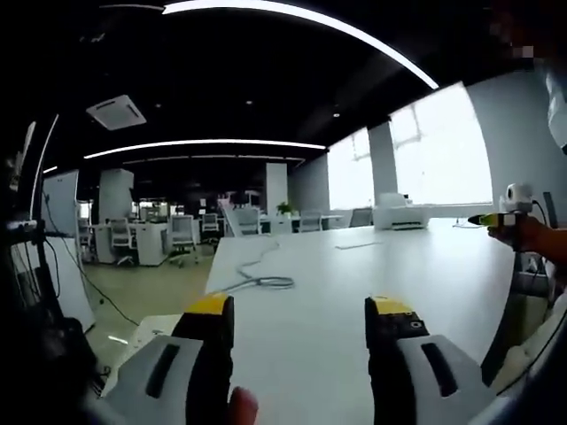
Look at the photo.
Which of the point at (307, 206) and the point at (348, 167) is the camera farther from? Reply in plain English. the point at (307, 206)
Camera-to-point at (399, 110) range (m)? Reply in plain English. It's about 2.63 metres away.
What's the front-to-back distance from the point at (426, 139) to the point at (364, 200), relative to the camera (m)? Reply in plain English. The point at (364, 200) is 1.57 metres farther back.
Give the depth of the point at (227, 139) relative to the camera. I need it in m. Reply in plain English. Around 3.74 metres.
Camera-to-point at (252, 211) range (m)? Reply in plain English. Roughly 3.20 metres from the viewpoint.
Straight-line distance, the point at (364, 200) to the point at (399, 110) (m)? Reply in plain English. approx 2.06 metres
The point at (426, 139) to the point at (252, 211), how far (m)? Reply in plain English. Around 3.22 metres.
